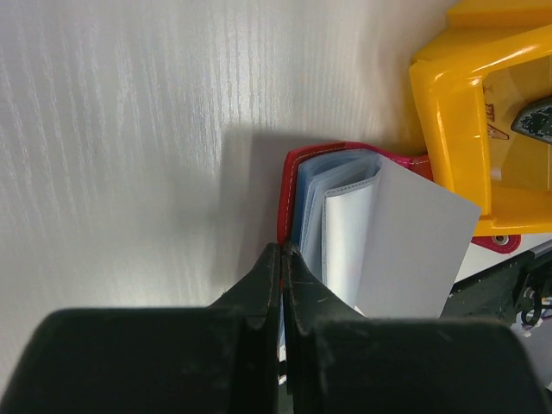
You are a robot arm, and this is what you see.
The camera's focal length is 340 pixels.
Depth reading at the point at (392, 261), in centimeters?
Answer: 16.1 centimetres
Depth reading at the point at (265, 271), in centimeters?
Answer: 10.7 centimetres
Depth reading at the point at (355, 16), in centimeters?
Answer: 15.3 centimetres
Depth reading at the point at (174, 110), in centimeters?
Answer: 13.1 centimetres
